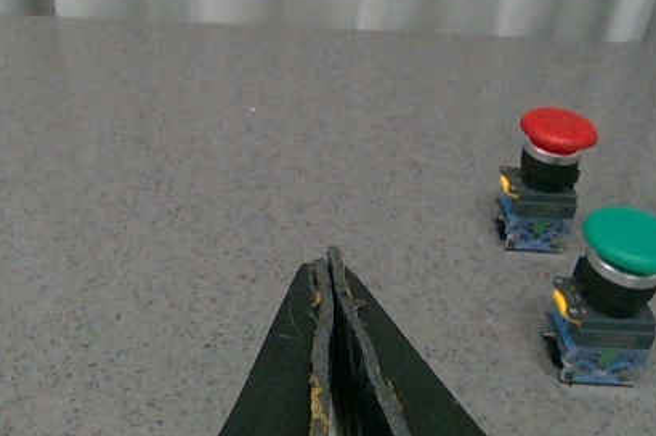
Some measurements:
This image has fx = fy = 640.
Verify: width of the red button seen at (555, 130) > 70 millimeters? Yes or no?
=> no
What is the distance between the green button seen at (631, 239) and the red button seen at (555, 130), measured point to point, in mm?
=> 86
